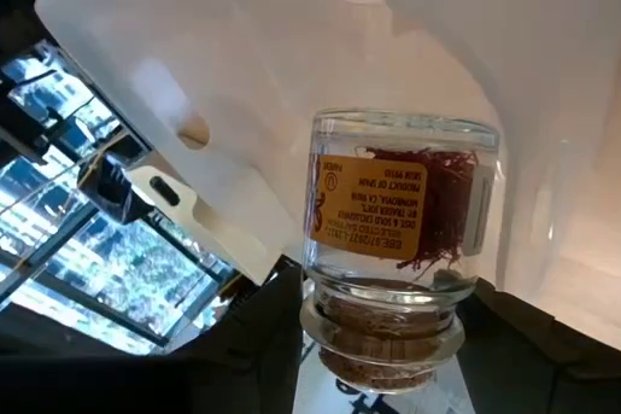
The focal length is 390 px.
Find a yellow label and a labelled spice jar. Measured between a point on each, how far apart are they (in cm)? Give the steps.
Yellow label: at (369, 194), depth ≈ 7.1 cm
Labelled spice jar: at (402, 164), depth ≈ 6.9 cm
Gap in the image plane ≈ 0.8 cm
Depth gap = 7.1 − 6.9 = 0.2 cm
Distance = √(gap in the image plane² + depth gap²) = √(0.8² + 0.2²) = 0.8 cm
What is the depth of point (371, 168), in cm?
7.0
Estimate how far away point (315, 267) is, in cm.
8.0
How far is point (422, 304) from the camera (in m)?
0.08
